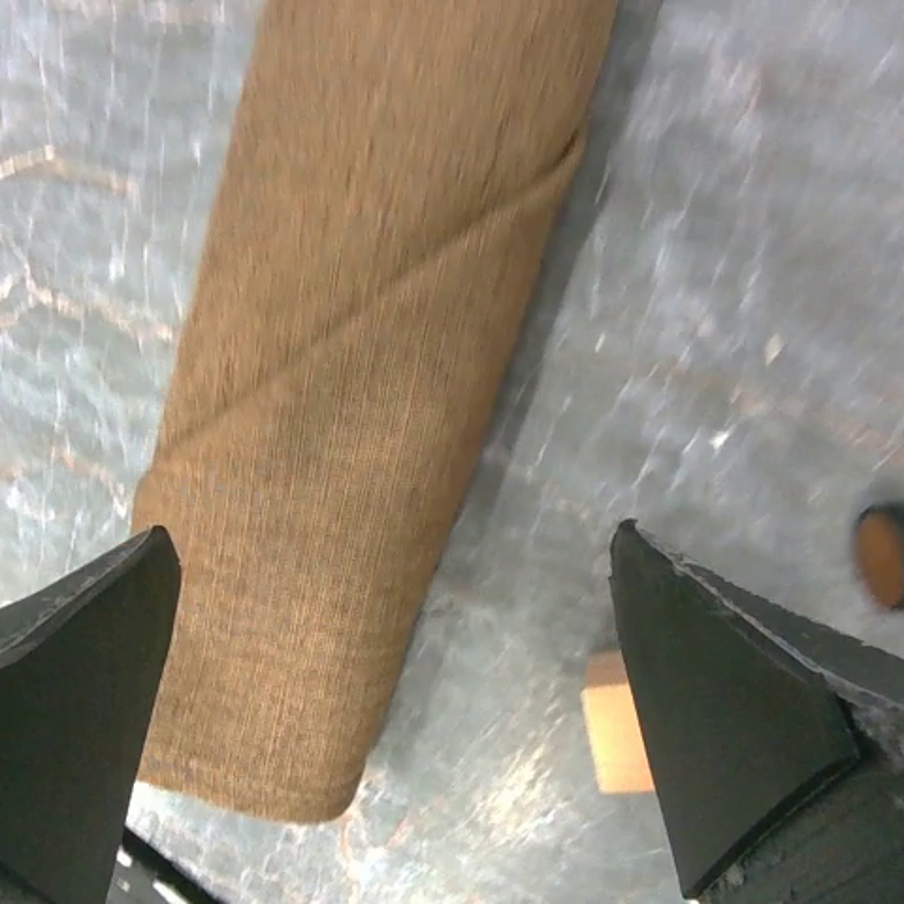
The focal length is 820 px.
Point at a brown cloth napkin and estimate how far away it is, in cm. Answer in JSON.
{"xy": [413, 108], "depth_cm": 17.3}
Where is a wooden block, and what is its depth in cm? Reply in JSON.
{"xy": [624, 776], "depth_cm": 18.4}
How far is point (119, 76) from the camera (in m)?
0.23
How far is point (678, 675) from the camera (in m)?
0.11
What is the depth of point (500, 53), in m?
0.17
